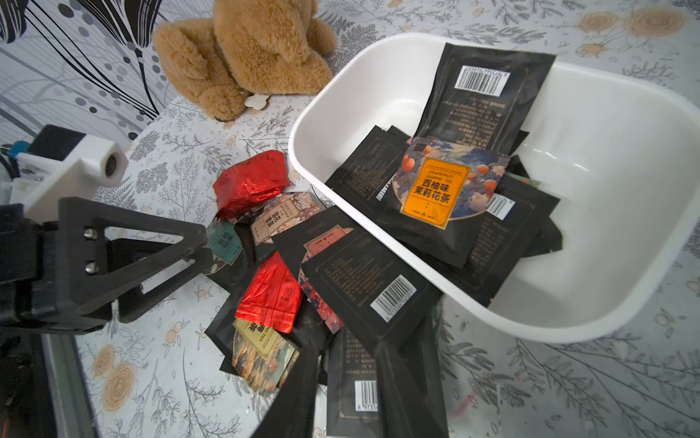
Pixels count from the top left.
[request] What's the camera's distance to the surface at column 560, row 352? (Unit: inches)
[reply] Its depth is about 6.1 in.
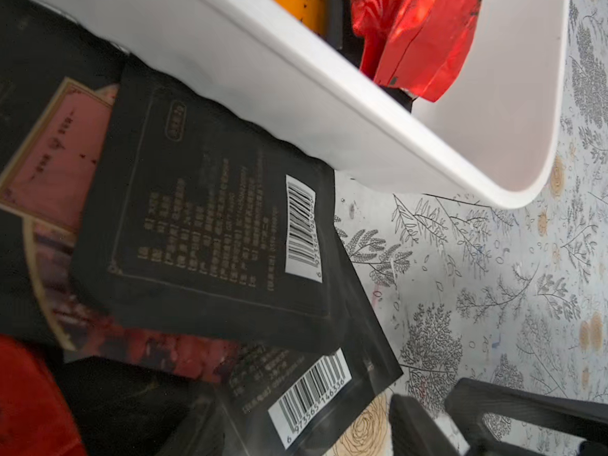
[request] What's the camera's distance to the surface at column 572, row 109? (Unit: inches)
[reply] Its depth is about 14.0 in.
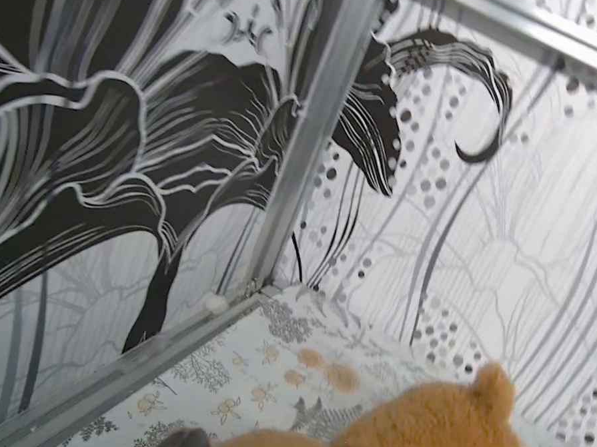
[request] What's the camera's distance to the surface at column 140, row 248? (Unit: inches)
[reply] Its depth is about 18.1 in.
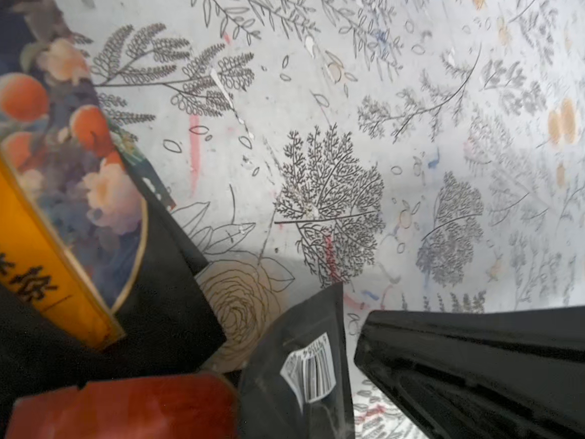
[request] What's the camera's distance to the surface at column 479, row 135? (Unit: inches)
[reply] Its depth is about 8.5 in.
